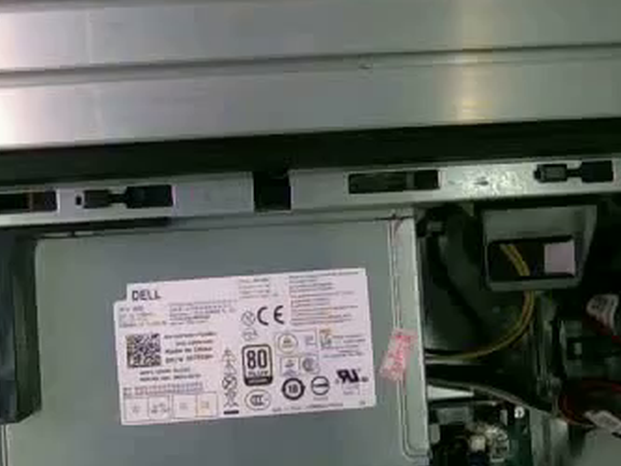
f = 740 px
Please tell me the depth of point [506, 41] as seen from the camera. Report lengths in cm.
Roughly 41.1 centimeters.
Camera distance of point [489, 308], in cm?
Close to 39.3 centimeters.
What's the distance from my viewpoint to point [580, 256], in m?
Looks like 0.241 meters.
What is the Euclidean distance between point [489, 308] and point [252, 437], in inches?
About 8.0 inches apart.
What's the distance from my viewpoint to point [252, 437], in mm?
It's roughly 222 millimeters from the lens.
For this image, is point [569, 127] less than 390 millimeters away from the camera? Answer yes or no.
Yes.
